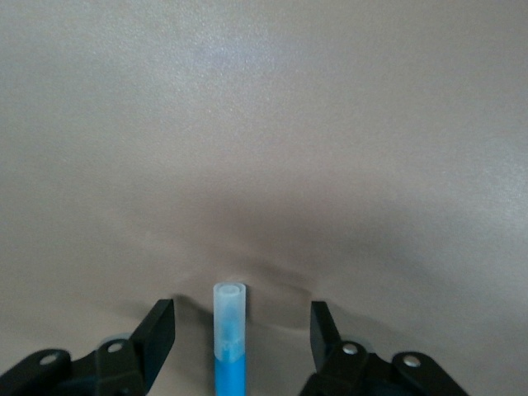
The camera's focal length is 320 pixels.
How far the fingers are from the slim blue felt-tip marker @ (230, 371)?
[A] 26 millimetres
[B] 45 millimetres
A
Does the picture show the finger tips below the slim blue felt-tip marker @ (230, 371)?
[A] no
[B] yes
A
